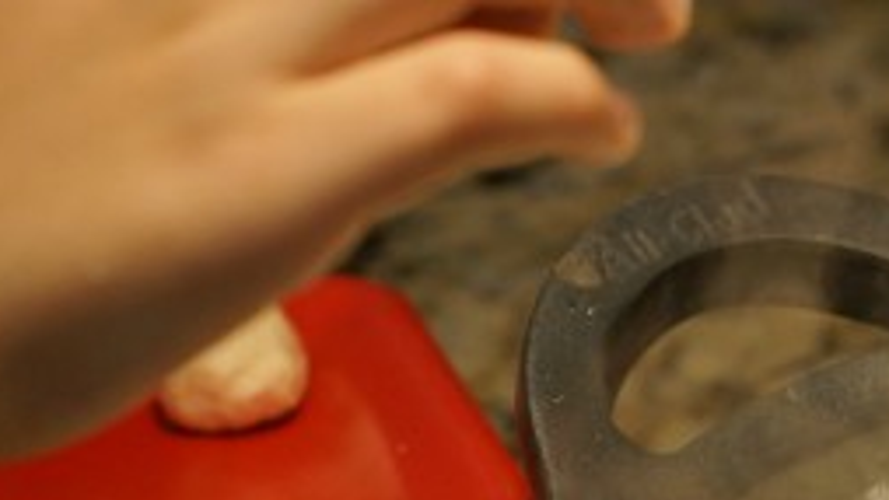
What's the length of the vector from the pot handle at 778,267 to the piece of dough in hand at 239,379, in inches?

It's about 6.4 inches.

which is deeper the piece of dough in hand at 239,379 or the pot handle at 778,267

It would be the piece of dough in hand.

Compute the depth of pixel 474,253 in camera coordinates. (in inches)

About 36.7 inches.

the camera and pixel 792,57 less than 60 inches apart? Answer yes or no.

yes

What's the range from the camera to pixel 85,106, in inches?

Maybe 19.4 inches.

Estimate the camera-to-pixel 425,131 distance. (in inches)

Roughly 19.2 inches.

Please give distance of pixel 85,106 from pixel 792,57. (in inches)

My estimate is 21.1 inches.

